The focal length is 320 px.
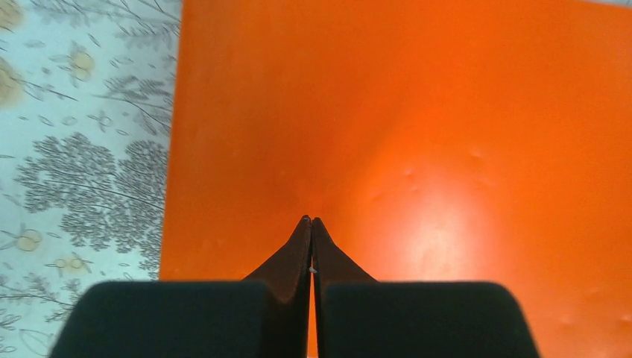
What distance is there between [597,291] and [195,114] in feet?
0.932

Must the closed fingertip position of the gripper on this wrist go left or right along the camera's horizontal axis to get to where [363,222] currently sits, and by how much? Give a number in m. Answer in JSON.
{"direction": "right", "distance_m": 0.030}

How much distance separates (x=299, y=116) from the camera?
0.201m

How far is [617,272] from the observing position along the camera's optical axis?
0.204m

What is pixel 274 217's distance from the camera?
0.677ft

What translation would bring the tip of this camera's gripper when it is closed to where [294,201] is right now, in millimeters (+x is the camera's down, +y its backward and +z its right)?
(-7, -55, -13)

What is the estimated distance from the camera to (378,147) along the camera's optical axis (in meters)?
0.195

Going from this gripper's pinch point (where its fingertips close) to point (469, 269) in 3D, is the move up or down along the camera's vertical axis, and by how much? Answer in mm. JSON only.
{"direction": "down", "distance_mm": 37}

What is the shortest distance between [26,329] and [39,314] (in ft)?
0.042

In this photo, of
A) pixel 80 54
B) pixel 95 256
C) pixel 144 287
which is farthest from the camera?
pixel 95 256

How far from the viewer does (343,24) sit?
0.638 feet

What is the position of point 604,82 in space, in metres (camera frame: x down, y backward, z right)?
(-0.060, -0.190, 0.171)

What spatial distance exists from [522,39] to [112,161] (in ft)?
0.861

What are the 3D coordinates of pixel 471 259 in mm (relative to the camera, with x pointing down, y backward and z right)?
(48, -202, 97)

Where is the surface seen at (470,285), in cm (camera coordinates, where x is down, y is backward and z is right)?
(1.1, -3.4, 1.6)

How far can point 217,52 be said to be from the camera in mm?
200

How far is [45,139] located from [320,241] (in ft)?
0.631

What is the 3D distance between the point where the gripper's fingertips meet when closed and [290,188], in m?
0.058

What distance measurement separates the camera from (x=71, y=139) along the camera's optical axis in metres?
0.197

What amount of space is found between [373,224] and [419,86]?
8.7 centimetres

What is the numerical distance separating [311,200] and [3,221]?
19.1 cm

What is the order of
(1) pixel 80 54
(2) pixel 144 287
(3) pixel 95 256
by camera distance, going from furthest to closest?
(3) pixel 95 256, (1) pixel 80 54, (2) pixel 144 287

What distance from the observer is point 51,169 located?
19.7 cm

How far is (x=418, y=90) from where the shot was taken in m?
0.191

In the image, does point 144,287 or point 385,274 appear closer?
point 144,287

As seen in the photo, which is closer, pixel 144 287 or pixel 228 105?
pixel 144 287

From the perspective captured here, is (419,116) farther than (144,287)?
Yes
